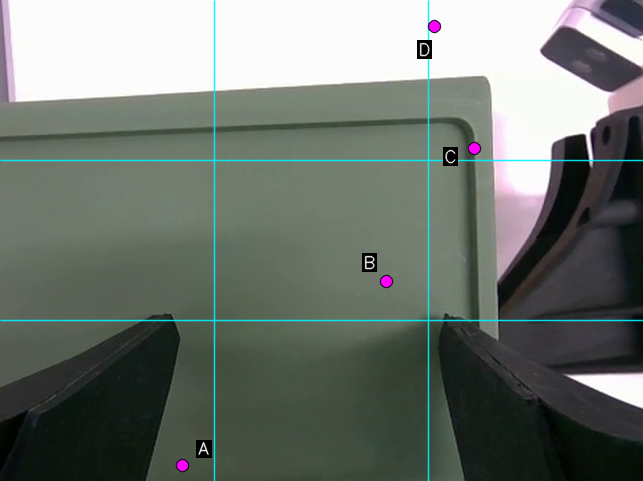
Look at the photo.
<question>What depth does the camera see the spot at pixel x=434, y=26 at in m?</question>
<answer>0.369</answer>
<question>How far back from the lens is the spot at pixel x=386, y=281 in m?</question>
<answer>0.149</answer>
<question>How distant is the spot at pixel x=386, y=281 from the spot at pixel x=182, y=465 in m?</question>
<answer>0.081</answer>
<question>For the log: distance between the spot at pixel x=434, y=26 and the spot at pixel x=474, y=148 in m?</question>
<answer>0.259</answer>
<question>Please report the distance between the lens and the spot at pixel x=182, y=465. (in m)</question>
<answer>0.152</answer>
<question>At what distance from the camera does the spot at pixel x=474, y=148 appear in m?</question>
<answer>0.145</answer>
